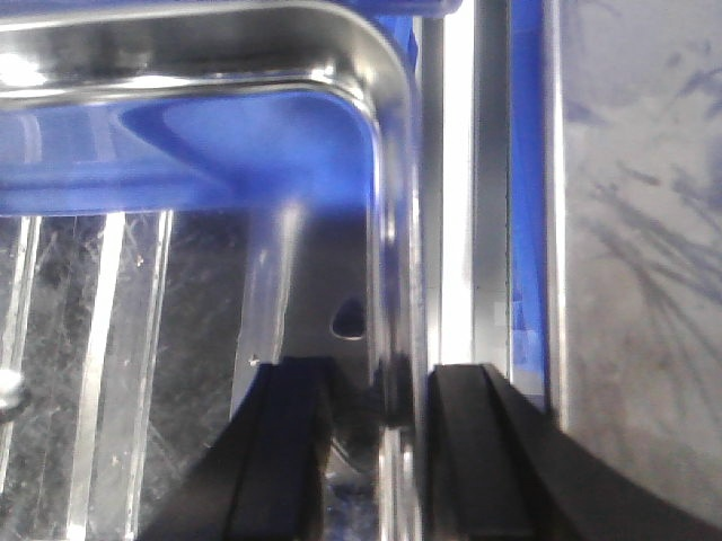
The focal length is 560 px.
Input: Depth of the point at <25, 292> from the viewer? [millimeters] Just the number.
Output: 164
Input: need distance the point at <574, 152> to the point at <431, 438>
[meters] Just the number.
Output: 0.065
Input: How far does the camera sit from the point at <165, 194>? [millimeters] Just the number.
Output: 161
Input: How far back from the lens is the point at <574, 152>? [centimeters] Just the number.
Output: 11.6
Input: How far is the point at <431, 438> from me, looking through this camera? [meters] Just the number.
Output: 0.098
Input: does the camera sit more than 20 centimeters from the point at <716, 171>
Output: no
